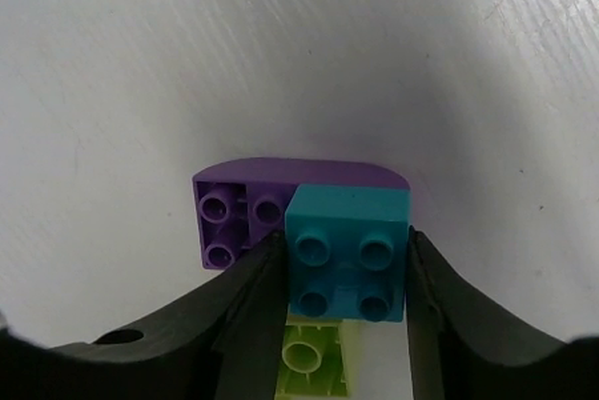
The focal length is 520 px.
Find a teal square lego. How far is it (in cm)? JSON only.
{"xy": [348, 232], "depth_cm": 12.8}
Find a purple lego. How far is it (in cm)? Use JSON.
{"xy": [244, 195], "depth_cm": 15.4}
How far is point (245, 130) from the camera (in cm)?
16.5
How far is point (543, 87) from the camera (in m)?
0.15
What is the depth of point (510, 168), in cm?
15.9
